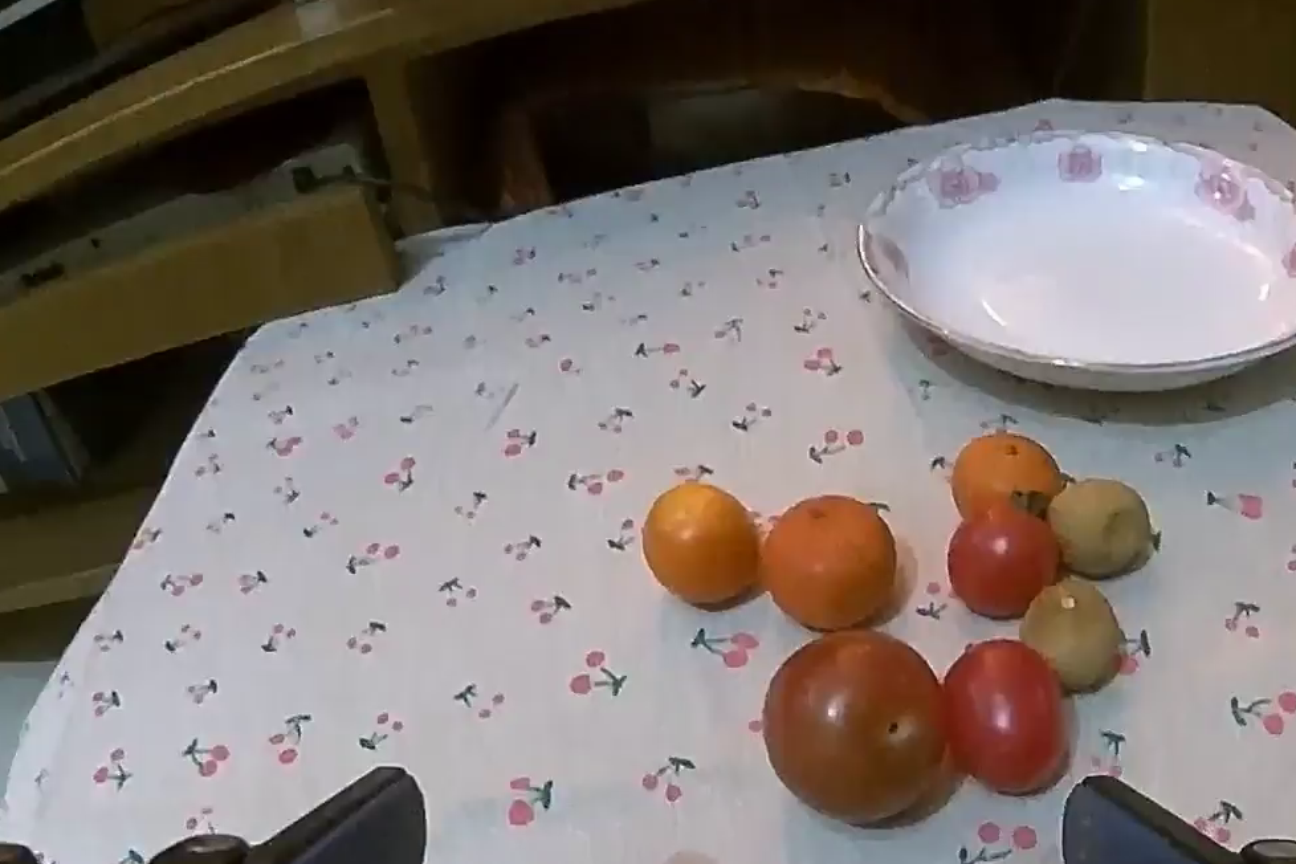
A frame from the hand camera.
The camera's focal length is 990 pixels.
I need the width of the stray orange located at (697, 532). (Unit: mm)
about 31 millimetres

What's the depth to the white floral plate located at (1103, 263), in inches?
about 14.1 inches

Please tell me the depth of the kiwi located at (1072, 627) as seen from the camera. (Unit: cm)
about 22.6 centimetres

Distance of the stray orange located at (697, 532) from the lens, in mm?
about 260 millimetres

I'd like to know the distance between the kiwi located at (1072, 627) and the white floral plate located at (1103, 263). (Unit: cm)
about 19.6 centimetres

